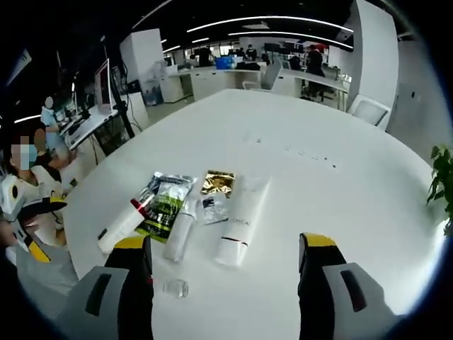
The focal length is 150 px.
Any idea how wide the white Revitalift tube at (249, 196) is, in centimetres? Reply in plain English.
The width of the white Revitalift tube at (249, 196) is 4.4 centimeters.
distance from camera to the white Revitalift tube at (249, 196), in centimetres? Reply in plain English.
The z-distance from the camera to the white Revitalift tube at (249, 196) is 27.3 centimeters.
